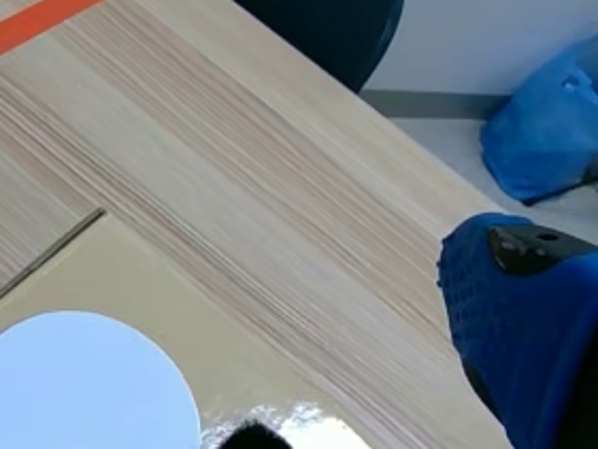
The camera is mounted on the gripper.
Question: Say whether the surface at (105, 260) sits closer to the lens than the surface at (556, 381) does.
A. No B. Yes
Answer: A

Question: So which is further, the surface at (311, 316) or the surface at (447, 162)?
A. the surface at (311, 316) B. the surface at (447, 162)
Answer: B

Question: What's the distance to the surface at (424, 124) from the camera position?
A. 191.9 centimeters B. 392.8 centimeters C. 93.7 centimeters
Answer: A

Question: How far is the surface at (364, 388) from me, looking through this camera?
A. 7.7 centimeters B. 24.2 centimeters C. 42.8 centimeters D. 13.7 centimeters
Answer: C

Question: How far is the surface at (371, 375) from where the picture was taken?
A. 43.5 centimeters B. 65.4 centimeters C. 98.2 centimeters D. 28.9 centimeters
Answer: A

